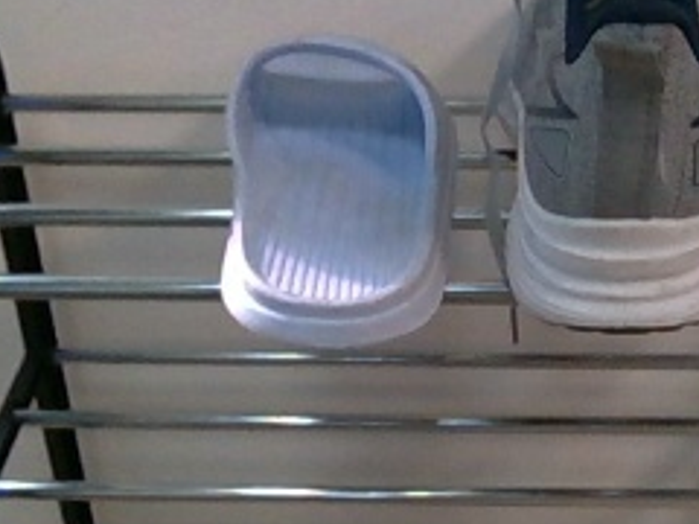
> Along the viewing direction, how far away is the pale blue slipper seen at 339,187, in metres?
Approx. 0.479 metres.
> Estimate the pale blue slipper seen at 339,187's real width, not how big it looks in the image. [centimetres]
Approx. 8.8 centimetres.
